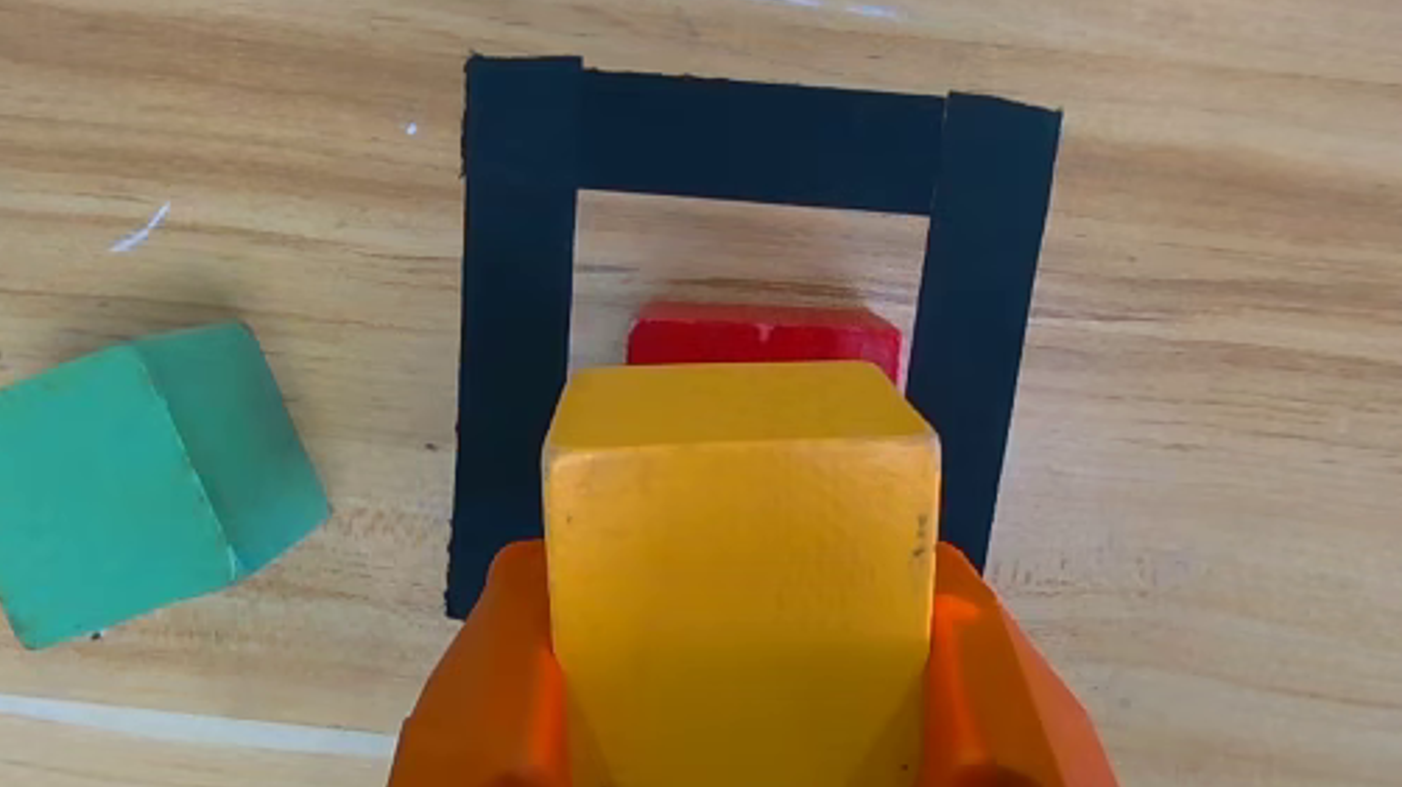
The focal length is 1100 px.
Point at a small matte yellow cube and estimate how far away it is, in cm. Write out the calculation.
Position in the image: (744, 512)
Edges: (552, 588), (932, 578)
Apparent size = √((932 - 552)² + (588 - 578)²) = 380 px
Physical size ≈ 3.8 cm
Depth = focal length · physical size / apparent size = 1100 · 3.8 / 380 = 11.0 cm
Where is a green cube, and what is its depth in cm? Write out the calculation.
Position in the image: (129, 481)
Edges: (81, 361), (172, 601)
Apparent size = √((172 - 81)² + (601 - 361)²) = 257 px
Physical size ≈ 3.9 cm
Depth = focal length · physical size / apparent size = 1100 · 3.9 / 257 = 16.7 cm
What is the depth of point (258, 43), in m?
0.19
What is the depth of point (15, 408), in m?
0.17
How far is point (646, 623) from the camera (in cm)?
11.2
